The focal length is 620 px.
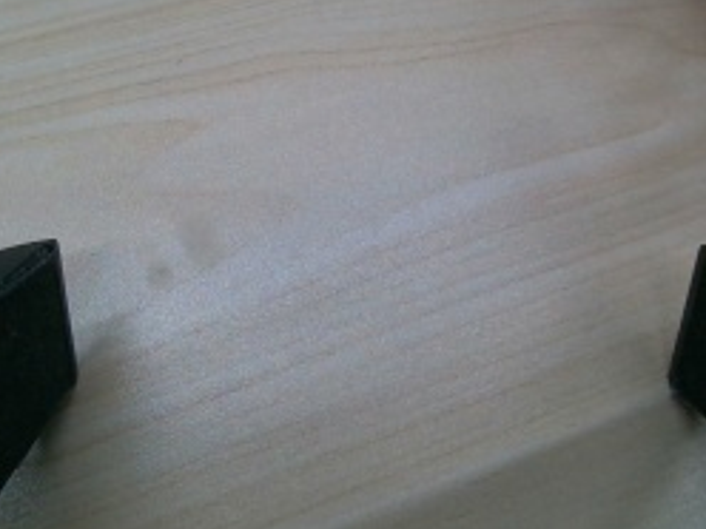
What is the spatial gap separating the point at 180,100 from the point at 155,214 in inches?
0.97

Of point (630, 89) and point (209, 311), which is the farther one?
point (630, 89)

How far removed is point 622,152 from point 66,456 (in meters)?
0.108

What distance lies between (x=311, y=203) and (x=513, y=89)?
46 millimetres

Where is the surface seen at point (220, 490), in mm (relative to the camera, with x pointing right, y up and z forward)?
(-19, -33, 88)

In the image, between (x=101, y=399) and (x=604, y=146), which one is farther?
(x=604, y=146)

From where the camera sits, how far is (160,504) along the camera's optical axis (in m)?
0.087

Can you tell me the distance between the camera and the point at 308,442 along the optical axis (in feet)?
0.302

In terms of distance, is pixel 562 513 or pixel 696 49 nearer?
pixel 562 513

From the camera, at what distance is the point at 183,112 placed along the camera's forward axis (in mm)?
115

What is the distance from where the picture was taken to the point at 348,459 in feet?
0.299

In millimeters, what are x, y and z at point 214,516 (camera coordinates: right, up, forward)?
(-20, -36, 87)

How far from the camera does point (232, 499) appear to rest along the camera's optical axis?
88mm

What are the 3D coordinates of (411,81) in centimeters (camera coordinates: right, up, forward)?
(1.1, 3.6, 12.1)

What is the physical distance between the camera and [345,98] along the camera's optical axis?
0.118 meters

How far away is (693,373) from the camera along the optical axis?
3.41 inches

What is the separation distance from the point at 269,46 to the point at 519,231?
0.061m

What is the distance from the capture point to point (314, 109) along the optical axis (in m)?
0.117

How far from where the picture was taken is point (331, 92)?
0.119 meters

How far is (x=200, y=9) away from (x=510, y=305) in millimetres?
85

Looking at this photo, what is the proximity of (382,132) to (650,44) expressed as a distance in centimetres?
6.0
